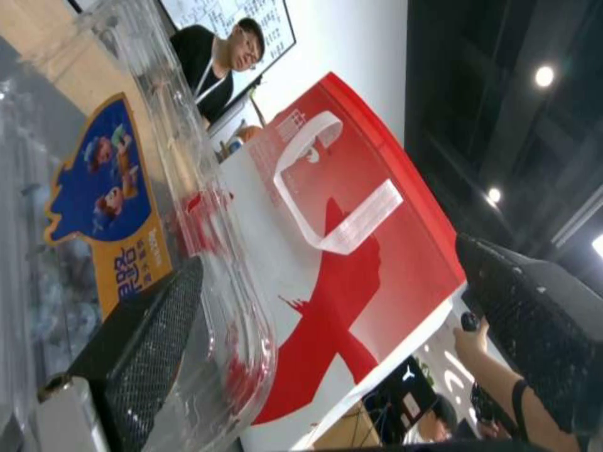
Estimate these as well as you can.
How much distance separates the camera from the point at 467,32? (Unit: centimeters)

It's about 358.2 centimeters away.

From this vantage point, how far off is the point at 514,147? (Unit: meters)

Depth: 3.575 meters.

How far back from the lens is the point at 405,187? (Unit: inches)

Close to 12.9 inches.

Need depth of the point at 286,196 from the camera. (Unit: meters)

The depth is 0.328 meters.

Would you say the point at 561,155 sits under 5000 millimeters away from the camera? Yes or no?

yes

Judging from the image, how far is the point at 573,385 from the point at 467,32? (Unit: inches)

Best guess: 171.8 inches.

